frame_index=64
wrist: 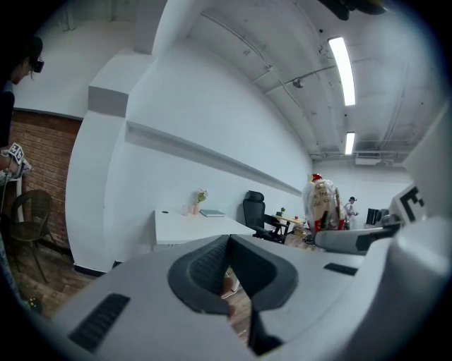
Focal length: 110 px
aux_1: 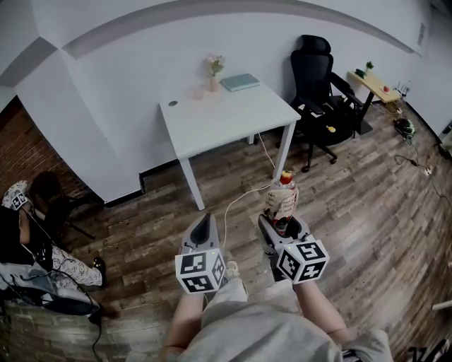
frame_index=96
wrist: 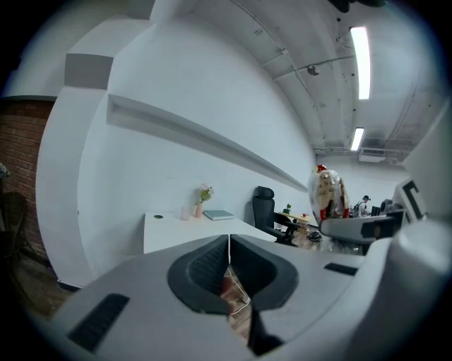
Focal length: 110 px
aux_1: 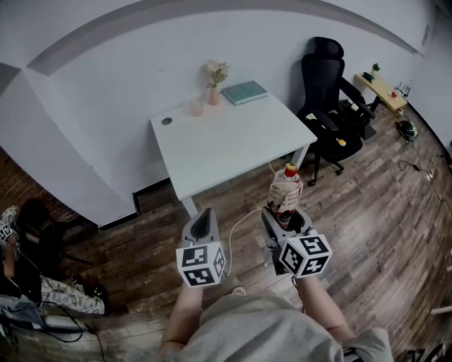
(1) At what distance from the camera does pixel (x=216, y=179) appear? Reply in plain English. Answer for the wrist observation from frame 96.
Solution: 106.9 centimeters.
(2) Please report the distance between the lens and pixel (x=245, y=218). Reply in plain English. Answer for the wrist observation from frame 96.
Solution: Close to 139.5 centimeters.
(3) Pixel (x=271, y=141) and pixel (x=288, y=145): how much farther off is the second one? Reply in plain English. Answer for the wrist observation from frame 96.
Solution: Just about 40.6 centimeters.
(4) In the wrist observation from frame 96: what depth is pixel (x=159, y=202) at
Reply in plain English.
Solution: About 74.9 centimeters.
